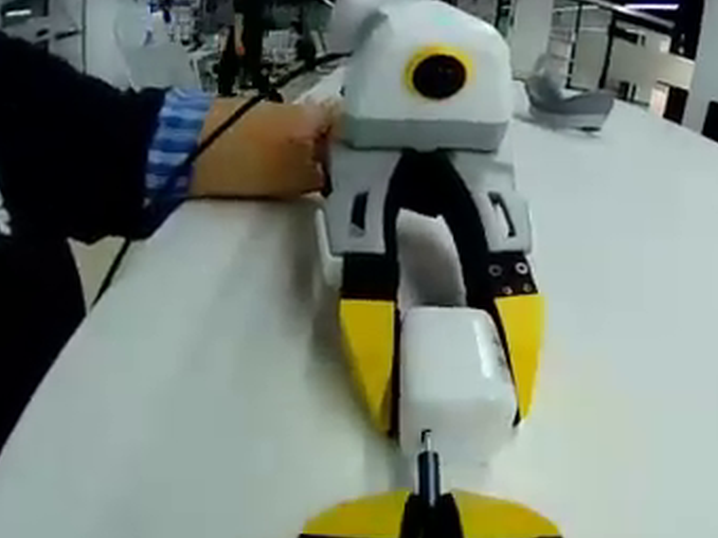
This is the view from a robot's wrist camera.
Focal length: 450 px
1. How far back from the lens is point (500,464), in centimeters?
Approximately 14.5 centimeters
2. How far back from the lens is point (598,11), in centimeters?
Approximately 487.6 centimeters
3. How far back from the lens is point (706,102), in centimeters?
Approximately 238.9 centimeters
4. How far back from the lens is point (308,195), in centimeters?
Approximately 37.3 centimeters
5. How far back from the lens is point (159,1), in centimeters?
Approximately 475.7 centimeters
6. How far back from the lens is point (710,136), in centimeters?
Approximately 213.3 centimeters
